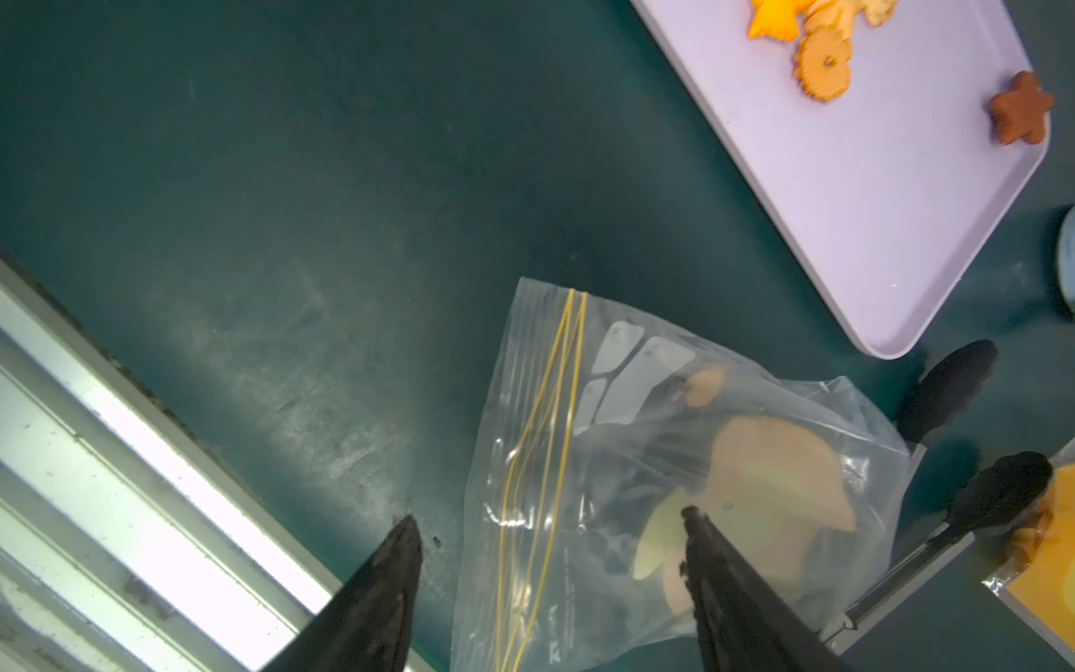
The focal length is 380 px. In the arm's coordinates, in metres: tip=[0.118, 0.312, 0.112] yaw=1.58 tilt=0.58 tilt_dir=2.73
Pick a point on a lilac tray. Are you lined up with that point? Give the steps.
Lilac tray: at (886, 183)
Going straight down, the gripper lands at: (502, 446)
Gap right in the image ≈ 0.269 m
Gap up in the image ≈ 0.159 m
Image right, in the arm's axes = (cos(yaw), sin(yaw)) = (cos(1.58), sin(1.58)) = (-0.009, 1.000)
Image up, in the arm's axes = (-sin(yaw), cos(yaw)) = (-1.000, -0.009)
Move = gap right * image right + gap up * image up = 0.269 * (-0.009, 1.000) + 0.159 * (-1.000, -0.009) = (-0.161, 0.268) m
Goal = tip + move = (0.118, 0.312) + (-0.161, 0.268) = (-0.043, 0.580) m
Length of the move = sqrt((-0.161)^2 + 0.268^2) = 0.313 m
Lined up (within 0.02 m)? 0.313 >= 0.02, so no
